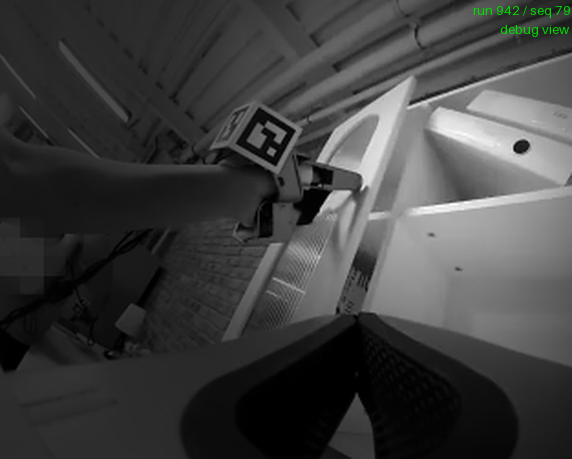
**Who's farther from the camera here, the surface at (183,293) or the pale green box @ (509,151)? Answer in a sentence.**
Of the pair the surface at (183,293) and the pale green box @ (509,151), the one farther out is the surface at (183,293).

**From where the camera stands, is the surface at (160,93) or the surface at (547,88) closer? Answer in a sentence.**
Comparing how far the surface at (160,93) and the surface at (547,88) are from the camera, the nearer is the surface at (547,88).

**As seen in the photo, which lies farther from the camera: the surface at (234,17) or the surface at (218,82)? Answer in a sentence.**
Looking at the surface at (234,17) and the surface at (218,82), the one further back is the surface at (218,82).

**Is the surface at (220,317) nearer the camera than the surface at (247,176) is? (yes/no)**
no

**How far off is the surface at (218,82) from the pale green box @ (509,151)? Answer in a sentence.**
The segment joining the pale green box @ (509,151) and the surface at (218,82) has a length of 2.54 m.

